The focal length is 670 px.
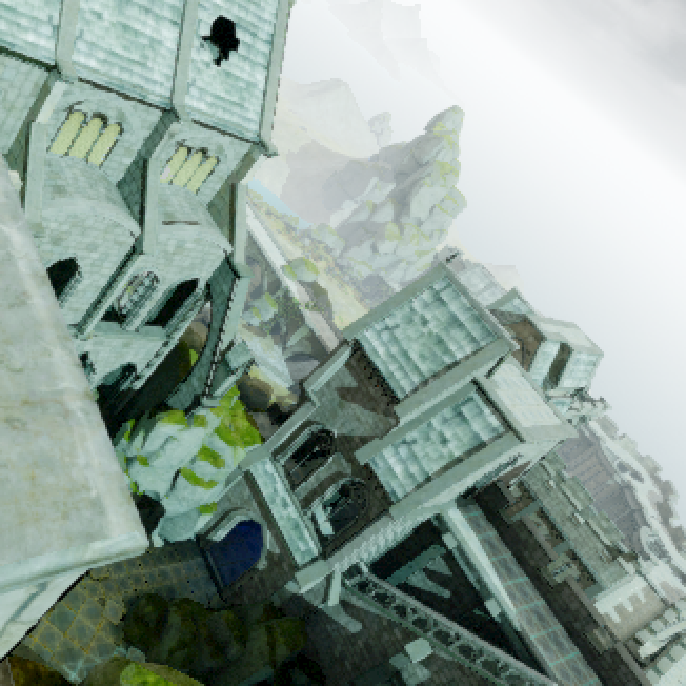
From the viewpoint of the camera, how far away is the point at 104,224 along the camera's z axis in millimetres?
27434

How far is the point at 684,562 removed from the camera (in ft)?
262

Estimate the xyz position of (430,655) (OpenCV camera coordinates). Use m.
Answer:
(3.57, 14.07, 33.62)

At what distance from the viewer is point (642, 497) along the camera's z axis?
85.6 m

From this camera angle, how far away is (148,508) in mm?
37180

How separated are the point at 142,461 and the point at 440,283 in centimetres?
1794

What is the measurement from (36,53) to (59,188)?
549 centimetres

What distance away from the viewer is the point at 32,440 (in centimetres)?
165

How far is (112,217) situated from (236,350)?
31.9ft

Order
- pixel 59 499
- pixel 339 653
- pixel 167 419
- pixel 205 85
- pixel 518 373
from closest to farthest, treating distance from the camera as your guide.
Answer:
pixel 59 499 < pixel 205 85 < pixel 167 419 < pixel 339 653 < pixel 518 373

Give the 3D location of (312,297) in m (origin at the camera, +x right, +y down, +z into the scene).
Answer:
(-3.72, -5.14, 73.71)

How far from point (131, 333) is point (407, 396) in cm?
1435

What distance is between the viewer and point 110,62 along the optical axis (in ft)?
84.0

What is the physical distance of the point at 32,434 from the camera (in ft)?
5.45

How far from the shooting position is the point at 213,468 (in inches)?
1424

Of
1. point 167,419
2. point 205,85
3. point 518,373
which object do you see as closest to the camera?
point 205,85

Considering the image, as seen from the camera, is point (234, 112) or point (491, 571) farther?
point (491, 571)

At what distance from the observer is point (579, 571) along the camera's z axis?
2142 inches

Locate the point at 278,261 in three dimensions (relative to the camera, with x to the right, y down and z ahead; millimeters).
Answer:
(-7495, -9247, 74802)

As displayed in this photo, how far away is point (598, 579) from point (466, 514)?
2084 centimetres

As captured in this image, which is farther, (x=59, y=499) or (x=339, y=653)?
(x=339, y=653)

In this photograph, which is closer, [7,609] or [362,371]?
[7,609]

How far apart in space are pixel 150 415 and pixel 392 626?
1569cm
